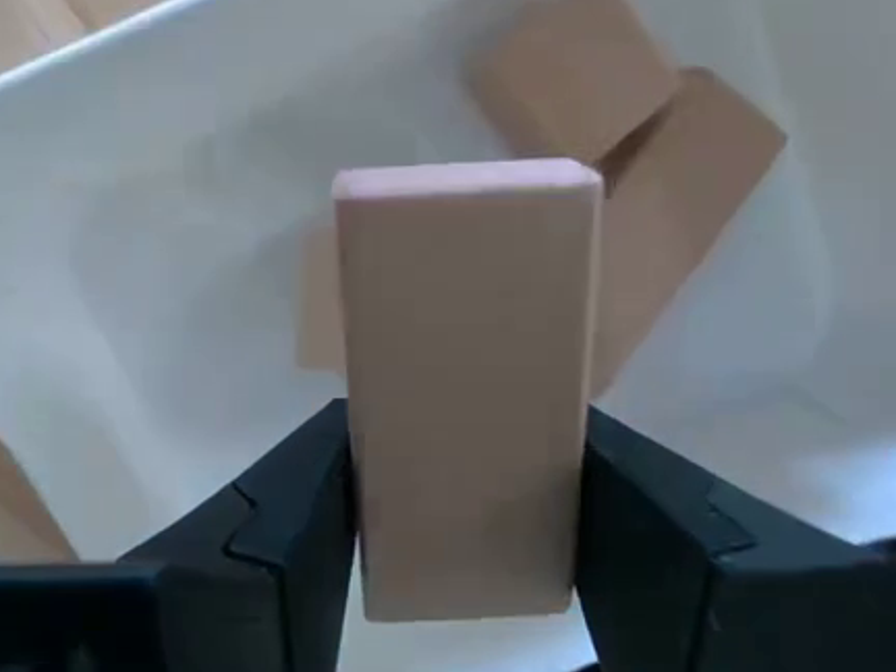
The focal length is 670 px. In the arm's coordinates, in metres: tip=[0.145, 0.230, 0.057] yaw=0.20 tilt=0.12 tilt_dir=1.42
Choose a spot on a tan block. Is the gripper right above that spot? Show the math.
Tan block: at (467, 235)
Spot straight below the gripper: (460, 422)
Offset right in the picture: about -0.003 m
Offset up in the picture: about 0.034 m
Picture right, in the arm's axes = (cos(yaw), sin(yaw)) = (cos(0.20), sin(0.20)) = (0.980, 0.199)
Picture up, in the arm's axes = (-sin(yaw), cos(yaw)) = (-0.199, 0.980)
Move = offset right * picture right + offset up * picture up = -0.003 * (0.980, 0.199) + 0.034 * (-0.199, 0.980) = (-0.010, 0.033) m
Goal = tip + move = (0.145, 0.230) + (-0.010, 0.033) = (0.135, 0.263) m
Length of the move = sqrt((-0.010)^2 + 0.033^2) = 0.034 m
Lined up (within 0.02 m)? 0.034 >= 0.02, so no
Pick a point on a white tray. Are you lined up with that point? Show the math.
White tray: at (23, 272)
Spot straight below the gripper: (460, 422)
Offset right in the picture: about -0.101 m
Offset up in the picture: about 0.011 m
Picture right, in the arm's axes = (cos(yaw), sin(yaw)) = (cos(0.20), sin(0.20)) = (0.980, 0.199)
Picture up, in the arm's axes = (-sin(yaw), cos(yaw)) = (-0.199, 0.980)
Move = offset right * picture right + offset up * picture up = -0.101 * (0.980, 0.199) + 0.011 * (-0.199, 0.980) = (-0.101, -0.009) m
Goal = tip + move = (0.145, 0.230) + (-0.101, -0.009) = (0.044, 0.221) m
Length of the move = sqrt((-0.101)^2 + (-0.009)^2) = 0.101 m
Lined up (within 0.02 m)? 0.101 >= 0.02, so no
